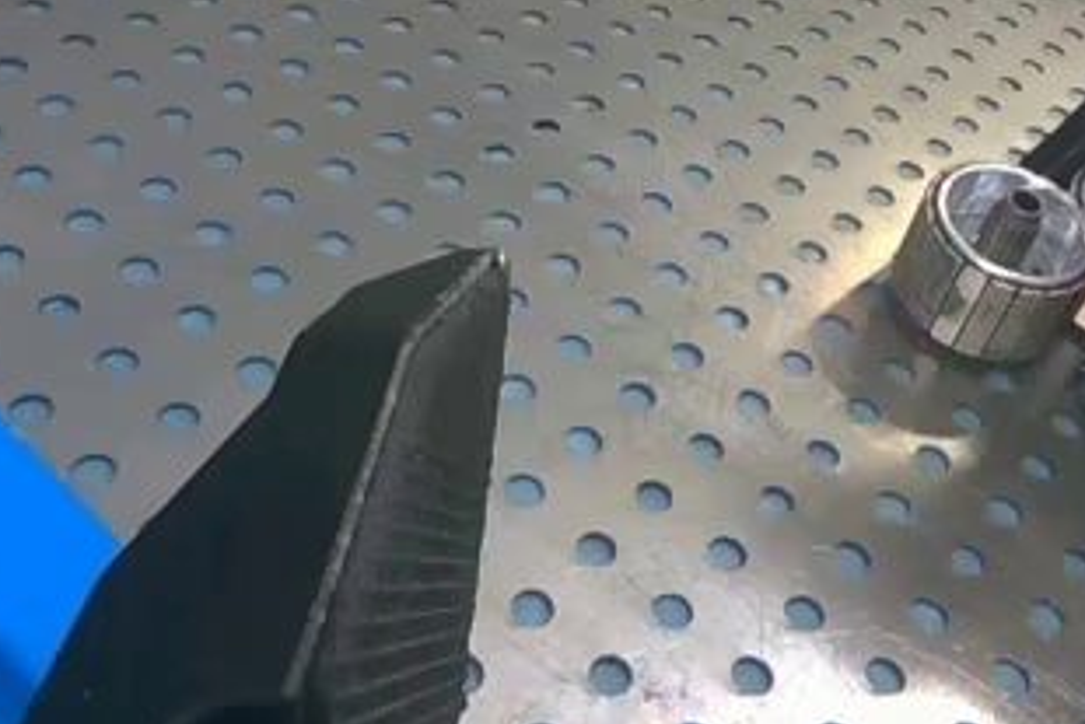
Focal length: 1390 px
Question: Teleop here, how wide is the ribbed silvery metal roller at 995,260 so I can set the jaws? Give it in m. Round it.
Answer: 0.03m

